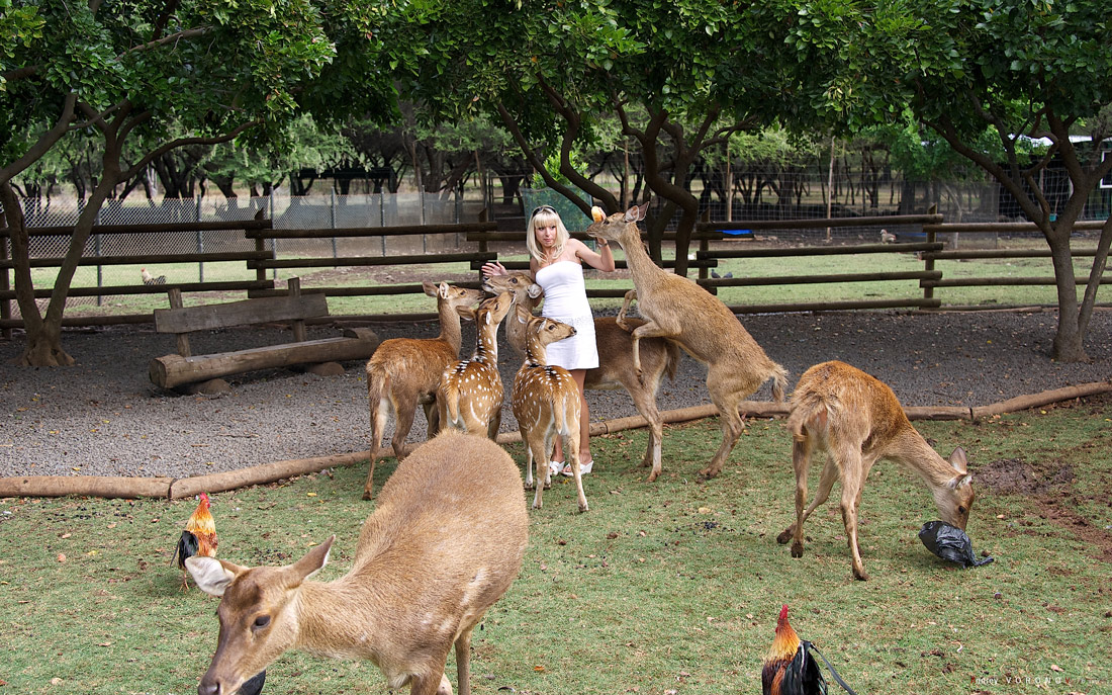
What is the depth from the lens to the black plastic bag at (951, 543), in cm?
518.4
